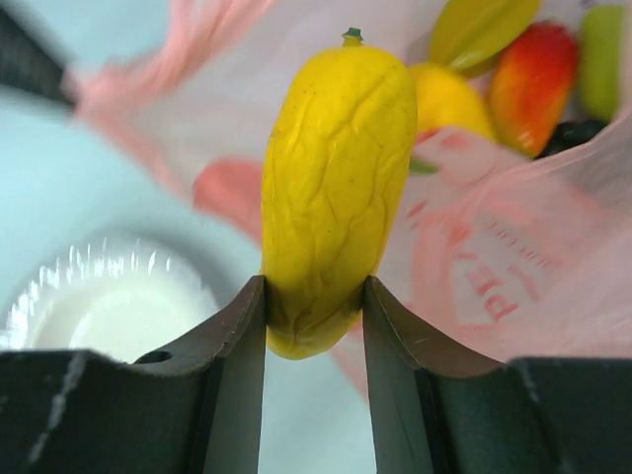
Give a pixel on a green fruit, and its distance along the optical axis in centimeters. (600, 48), 28 cm
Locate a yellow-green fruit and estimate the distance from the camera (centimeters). (478, 29), 28 cm
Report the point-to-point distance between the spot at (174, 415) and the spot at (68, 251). 37 cm
